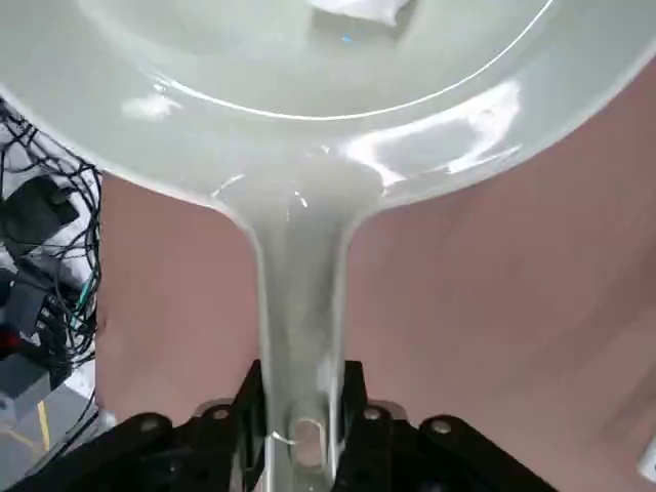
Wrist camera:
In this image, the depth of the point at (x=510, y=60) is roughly 13 centimeters.
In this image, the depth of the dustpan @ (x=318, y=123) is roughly 16 centimeters.
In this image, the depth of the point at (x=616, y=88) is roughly 10 centimeters.
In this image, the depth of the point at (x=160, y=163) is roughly 13 centimeters.
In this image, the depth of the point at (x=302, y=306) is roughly 14 centimeters.
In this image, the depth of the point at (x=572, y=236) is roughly 40 centimeters.
